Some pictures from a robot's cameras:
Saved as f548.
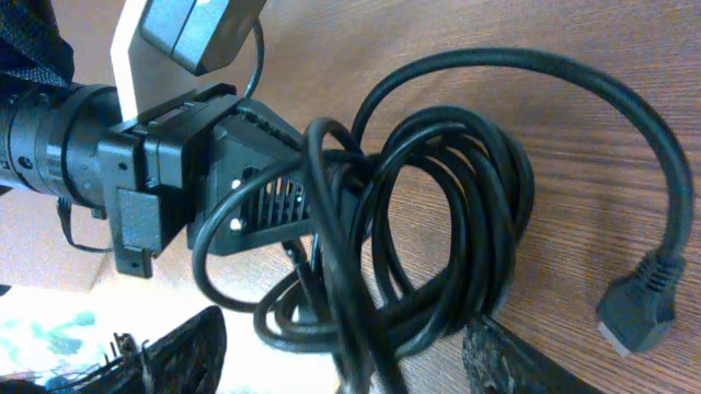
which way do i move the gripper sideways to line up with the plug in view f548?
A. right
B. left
A

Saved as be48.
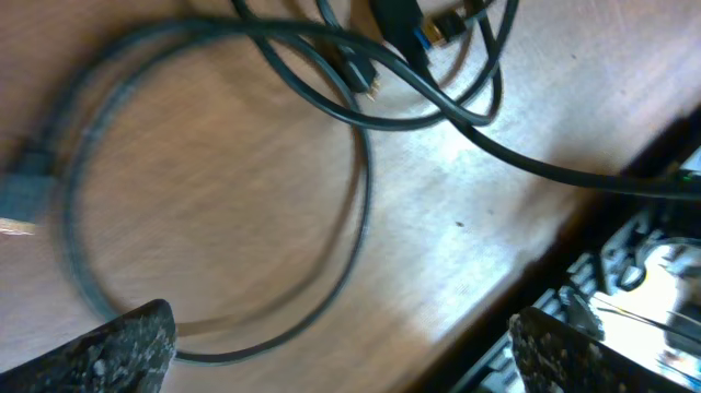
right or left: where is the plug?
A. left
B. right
A

